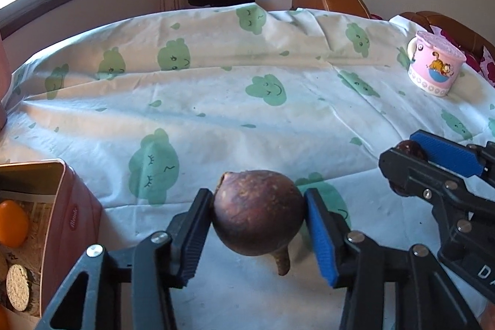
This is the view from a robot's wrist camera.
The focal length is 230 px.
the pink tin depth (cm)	10.0
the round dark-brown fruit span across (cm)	4.3
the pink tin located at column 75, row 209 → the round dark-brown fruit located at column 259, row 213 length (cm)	11.3
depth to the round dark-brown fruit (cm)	9.5
